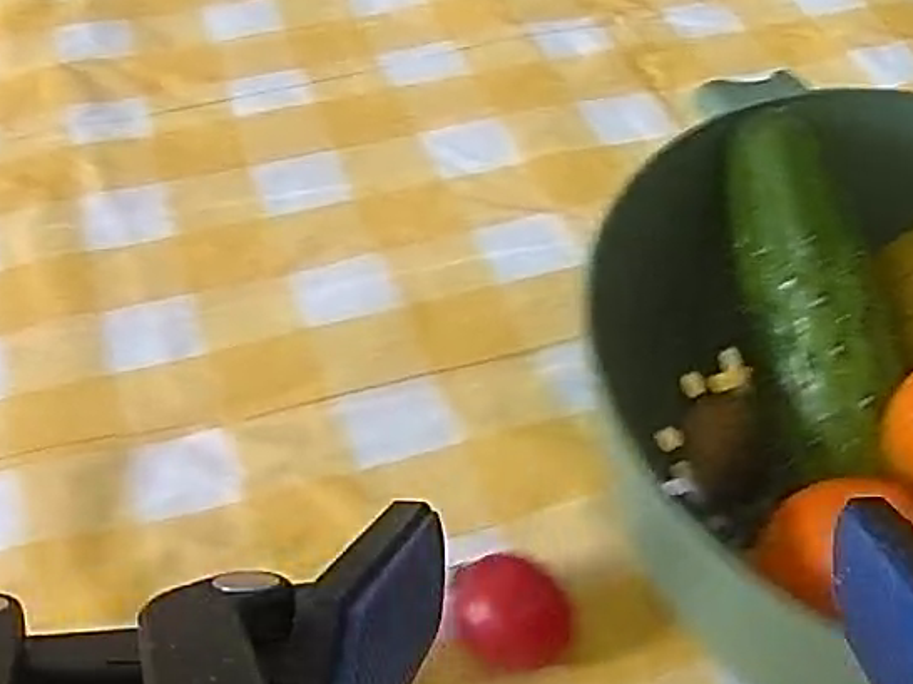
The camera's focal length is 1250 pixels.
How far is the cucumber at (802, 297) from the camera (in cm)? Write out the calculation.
Physical size ≈ 3.4 cm
Endpoints: (746, 315), (873, 276)
Apparent size = √((873 - 746)² + (315 - 276)²) = 133 px
Distance from the camera = focal length · physical size / apparent size = 1250 · 3.4 / 133 = 32.0 cm
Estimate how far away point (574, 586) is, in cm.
31.8
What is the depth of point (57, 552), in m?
0.301
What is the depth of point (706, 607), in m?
0.260
